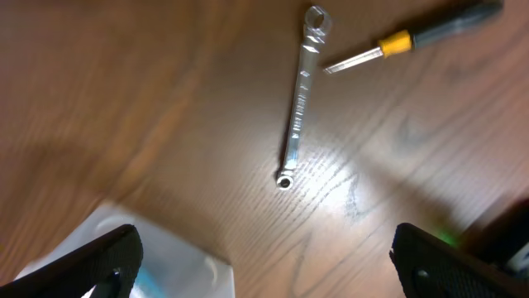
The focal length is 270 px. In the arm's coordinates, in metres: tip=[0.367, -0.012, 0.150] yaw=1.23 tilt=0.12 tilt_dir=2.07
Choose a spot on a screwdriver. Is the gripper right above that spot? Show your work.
Screwdriver: at (408, 40)
Where the gripper would land: (249, 125)
Gap right in the image ≈ 0.136 m
Gap up in the image ≈ 0.076 m
Image right, in the arm's axes = (cos(yaw), sin(yaw)) = (cos(1.23), sin(1.23)) = (0.334, 0.942)
Image up, in the arm's axes = (-sin(yaw), cos(yaw)) = (-0.942, 0.334)
Move = gap right × image right + gap up × image up = 0.136 × (0.334, 0.942) + 0.076 × (-0.942, 0.334) = (-0.026, 0.153) m
Target = tip + move = (0.367, -0.012) + (-0.026, 0.153) = (0.341, 0.141) m
Distance to move = √((-0.026)² + 0.153²) = 0.155 m
Lined up (within 0.02 m)? 0.155 ≥ 0.02, so no
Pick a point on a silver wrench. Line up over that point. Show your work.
Silver wrench: at (318, 23)
Where the gripper would land: (249, 125)
Gap right in the image ≈ 0.060 m
Gap up in the image ≈ 0.088 m
Image right, in the arm's axes = (cos(yaw), sin(yaw)) = (cos(1.23), sin(1.23)) = (0.334, 0.942)
Image up, in the arm's axes = (-sin(yaw), cos(yaw)) = (-0.942, 0.334)
Move = gap right × image right + gap up × image up = 0.060 × (0.334, 0.942) + 0.088 × (-0.942, 0.334) = (-0.063, 0.086) m
Target = tip + move = (0.367, -0.012) + (-0.063, 0.086) = (0.304, 0.074) m
Distance to move = √((-0.063)² + 0.086²) = 0.107 m
Lined up before the move (within 0.02 m)? 0.107 ≥ 0.02, so no
